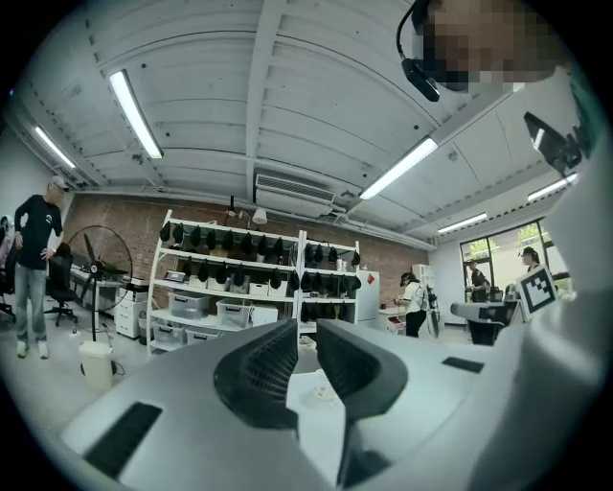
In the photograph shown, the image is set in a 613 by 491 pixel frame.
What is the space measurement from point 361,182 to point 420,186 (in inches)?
46.35

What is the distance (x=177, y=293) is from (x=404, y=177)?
395.6 cm

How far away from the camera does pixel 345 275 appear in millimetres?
2336

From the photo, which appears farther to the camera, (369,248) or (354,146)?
(369,248)

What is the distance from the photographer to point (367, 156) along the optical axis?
184.8cm

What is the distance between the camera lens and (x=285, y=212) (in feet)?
9.690

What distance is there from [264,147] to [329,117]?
994 mm

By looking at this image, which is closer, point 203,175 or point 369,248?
point 203,175

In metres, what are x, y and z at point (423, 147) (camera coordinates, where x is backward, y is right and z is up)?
(-1.104, 1.252, 1.064)

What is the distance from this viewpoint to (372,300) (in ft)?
8.163

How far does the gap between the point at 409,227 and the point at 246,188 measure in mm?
4335

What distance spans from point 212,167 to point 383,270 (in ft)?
15.062

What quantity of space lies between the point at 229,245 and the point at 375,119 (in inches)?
97.64

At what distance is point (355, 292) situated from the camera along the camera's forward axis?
2.375 m

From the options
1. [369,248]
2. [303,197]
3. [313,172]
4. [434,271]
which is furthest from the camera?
[434,271]

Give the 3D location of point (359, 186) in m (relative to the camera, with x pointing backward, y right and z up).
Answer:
(-2.513, 1.002, 1.136)

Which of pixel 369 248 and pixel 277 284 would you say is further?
pixel 369 248

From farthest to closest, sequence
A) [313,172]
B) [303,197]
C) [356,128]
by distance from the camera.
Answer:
[303,197] → [313,172] → [356,128]

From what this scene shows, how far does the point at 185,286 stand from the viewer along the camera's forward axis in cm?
157.6

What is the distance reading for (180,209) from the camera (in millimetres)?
2395

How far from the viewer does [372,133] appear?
147.3cm

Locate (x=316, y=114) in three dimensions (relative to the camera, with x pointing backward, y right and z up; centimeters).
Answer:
(-133.4, 11.9, 154.1)

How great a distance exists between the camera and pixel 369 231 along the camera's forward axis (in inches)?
135.11
